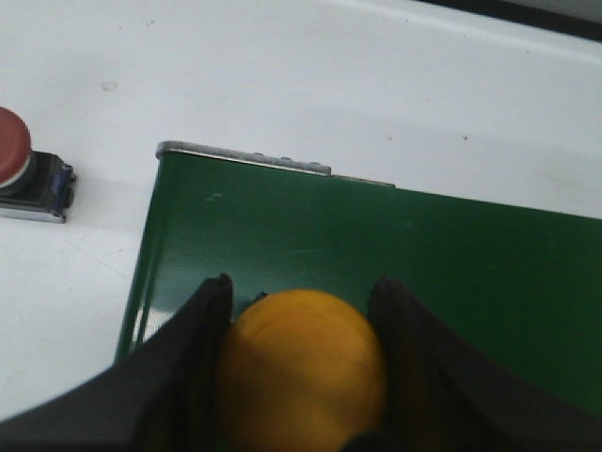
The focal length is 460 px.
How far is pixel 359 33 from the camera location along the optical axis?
33.0 centimetres

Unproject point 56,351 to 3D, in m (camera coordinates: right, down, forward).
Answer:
(-0.126, 0.075, 0.240)

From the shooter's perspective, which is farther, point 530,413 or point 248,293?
point 248,293

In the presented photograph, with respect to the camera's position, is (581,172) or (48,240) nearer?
(48,240)

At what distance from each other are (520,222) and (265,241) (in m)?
0.126

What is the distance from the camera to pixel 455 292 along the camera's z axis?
0.700 ft

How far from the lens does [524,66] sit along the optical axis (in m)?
0.346

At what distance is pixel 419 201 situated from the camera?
223mm

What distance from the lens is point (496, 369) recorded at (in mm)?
80

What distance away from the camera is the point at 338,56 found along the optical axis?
0.321m

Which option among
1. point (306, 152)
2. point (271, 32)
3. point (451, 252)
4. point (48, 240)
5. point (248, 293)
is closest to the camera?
point (248, 293)

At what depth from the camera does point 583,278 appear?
0.742 ft

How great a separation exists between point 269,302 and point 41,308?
0.184 m

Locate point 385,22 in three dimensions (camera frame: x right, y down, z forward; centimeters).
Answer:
(6.1, -13.3, 33.7)

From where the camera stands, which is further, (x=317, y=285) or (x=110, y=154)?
(x=110, y=154)

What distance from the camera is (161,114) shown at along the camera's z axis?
0.286 m

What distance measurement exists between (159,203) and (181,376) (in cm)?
13.6

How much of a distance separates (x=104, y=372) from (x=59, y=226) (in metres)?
0.208

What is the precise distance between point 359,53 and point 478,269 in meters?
0.179

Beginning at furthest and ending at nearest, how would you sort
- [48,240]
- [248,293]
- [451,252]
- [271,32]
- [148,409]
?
[271,32], [48,240], [451,252], [248,293], [148,409]

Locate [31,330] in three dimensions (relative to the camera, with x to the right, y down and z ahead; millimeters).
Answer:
(-140, 65, 241)

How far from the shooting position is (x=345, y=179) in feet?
0.722

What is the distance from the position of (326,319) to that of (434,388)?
0.032m
